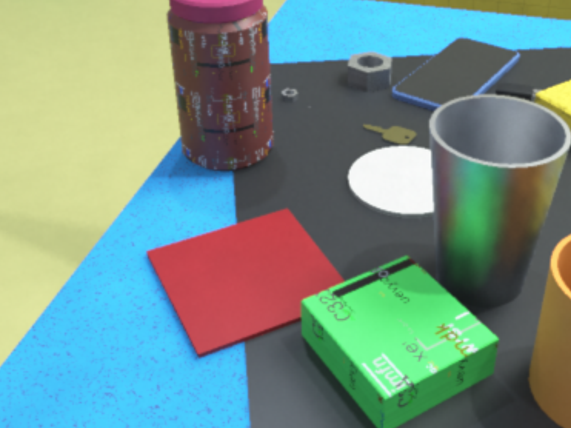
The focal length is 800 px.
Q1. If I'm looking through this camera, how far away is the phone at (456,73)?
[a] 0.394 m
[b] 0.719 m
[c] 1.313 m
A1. [b]

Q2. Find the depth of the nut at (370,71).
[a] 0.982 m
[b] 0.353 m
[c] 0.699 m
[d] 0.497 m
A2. [c]

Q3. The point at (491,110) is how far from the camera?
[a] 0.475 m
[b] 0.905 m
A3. [a]

